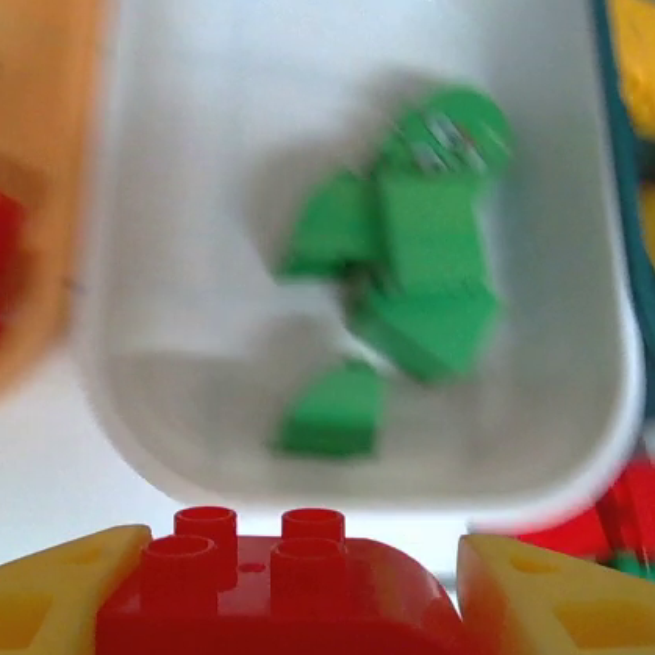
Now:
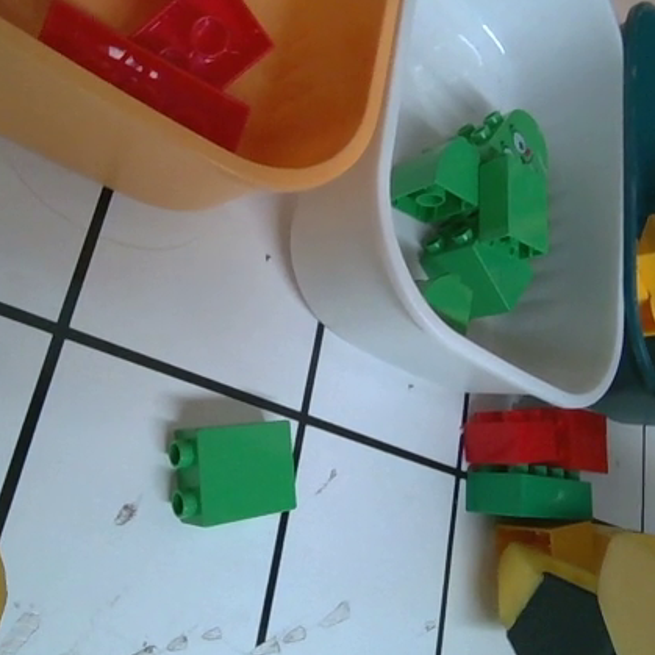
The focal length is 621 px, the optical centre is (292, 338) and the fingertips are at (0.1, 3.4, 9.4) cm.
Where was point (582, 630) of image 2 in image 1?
out of view
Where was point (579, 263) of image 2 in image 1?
[574, 265]
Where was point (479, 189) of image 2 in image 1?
[372, 229]
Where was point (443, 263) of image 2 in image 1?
[371, 329]
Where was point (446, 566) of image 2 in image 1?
out of view
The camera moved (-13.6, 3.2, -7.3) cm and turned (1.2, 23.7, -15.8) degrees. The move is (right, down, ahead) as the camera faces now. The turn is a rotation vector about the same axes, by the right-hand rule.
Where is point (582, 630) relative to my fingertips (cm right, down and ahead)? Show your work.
In image 1: out of view, so can't triangulate
Depth: about 24.5 cm
Right of the camera: about 11.6 cm
Down from the camera: about 11.7 cm
From the fingertips = (right, down, depth) - fingertips = (11.6, 11.7, 24.5) - (0.1, 3.4, 9.4) = (11.5, 8.3, 15.1) cm
Between the fingers? no
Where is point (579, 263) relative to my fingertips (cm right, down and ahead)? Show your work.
In image 1: (574, 265)
Lens distortion: small
Without the rotation = (574, 265) rotated by (-1.2, -23.7, 15.8) degrees = (309, 323)
Parallax in x = 309 - 579 = -270 px
Pixels from centre = 309 - 292 = 17 px
Depth = (focal length * move right - pixels from centre * move ahead) / parallax = (621 * (-13.6) - 17 * (-7.3)) / (-270) = (-8445.6 - (-124.1)) / (-270) = -8321.5 / (-270) = 30.8 cm
Right of the camera = (x - centre x) * depth / focal length = (579 - 292) * 30.8 / 621 = 14.2 cm
Down from the camera = (y - centre y) * depth / focal length = (263 - 338) * 30.8 / 621 = -3.7 cm
From the fingertips = (right, down, depth) - fingertips = (14.2, -3.7, 30.8) - (0.1, 3.4, 9.4) = (14.1, -7.1, 21.4) cm
Between the fingers? no
